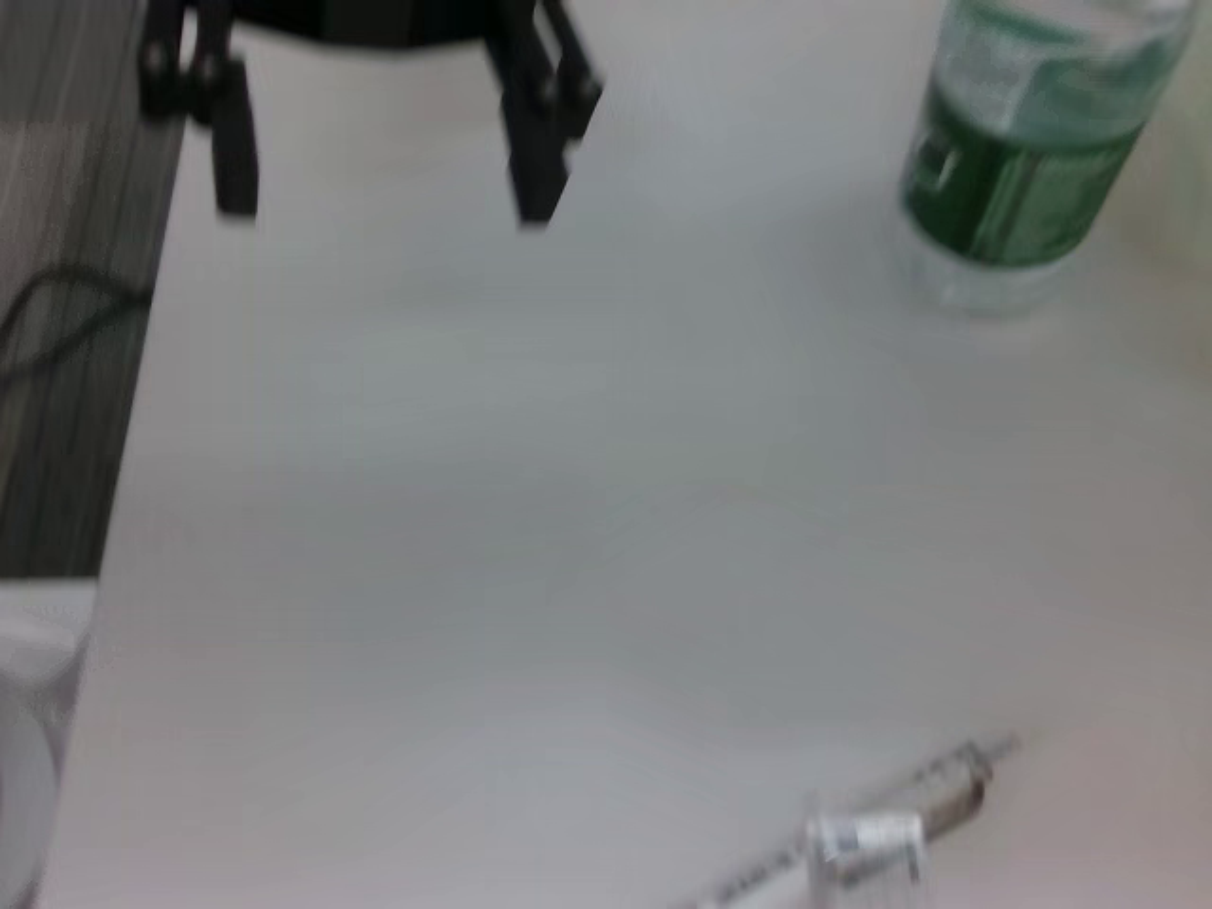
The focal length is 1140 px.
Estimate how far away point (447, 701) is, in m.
0.311
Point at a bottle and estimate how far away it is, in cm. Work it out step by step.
Location: (1023, 152)
Edges: (919, 114), (1123, 166)
Apparent size = sqrt((1123 - 919)^2 + (166 - 114)^2) = 211 px
True size: about 5.6 cm
Depth = focal length * true size / apparent size = 1140 * 5.6 / 211 = 30.3 cm
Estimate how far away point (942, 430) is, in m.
0.350
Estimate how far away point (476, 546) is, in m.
0.334
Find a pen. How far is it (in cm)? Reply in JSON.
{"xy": [951, 790], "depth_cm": 29.0}
